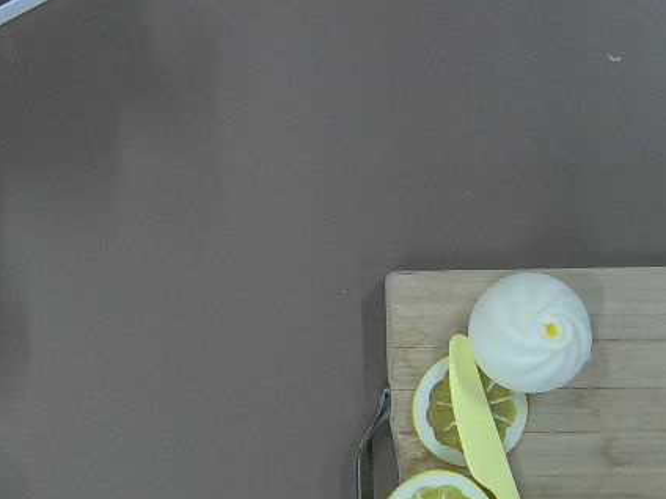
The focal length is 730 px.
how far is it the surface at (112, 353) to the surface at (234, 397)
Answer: Around 0.071 metres.
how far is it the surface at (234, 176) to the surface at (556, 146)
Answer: Around 0.179 metres.
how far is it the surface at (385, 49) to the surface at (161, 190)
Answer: Around 0.149 metres.
